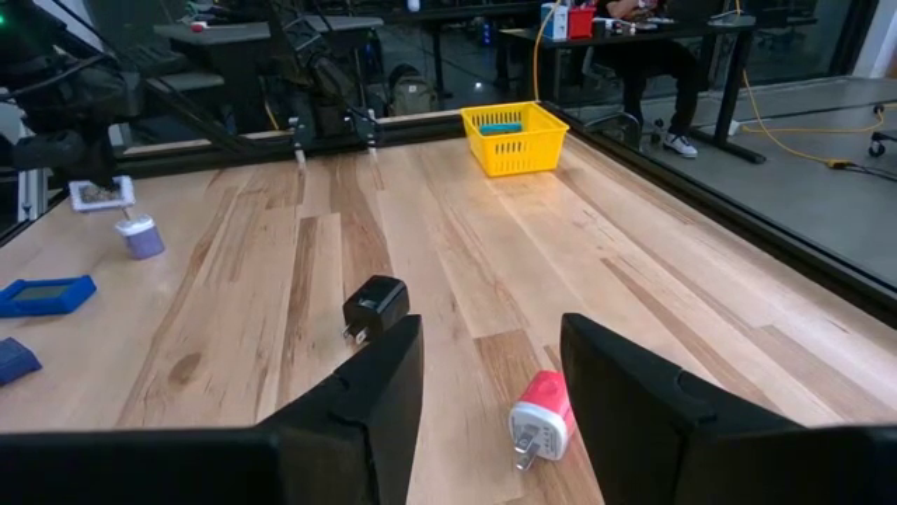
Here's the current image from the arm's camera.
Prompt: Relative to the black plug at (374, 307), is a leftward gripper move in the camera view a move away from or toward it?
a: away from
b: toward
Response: b

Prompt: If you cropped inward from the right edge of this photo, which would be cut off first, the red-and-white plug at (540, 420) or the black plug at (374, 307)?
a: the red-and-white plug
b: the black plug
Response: a

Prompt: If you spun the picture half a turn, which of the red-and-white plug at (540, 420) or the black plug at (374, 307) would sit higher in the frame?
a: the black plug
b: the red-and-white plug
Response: b

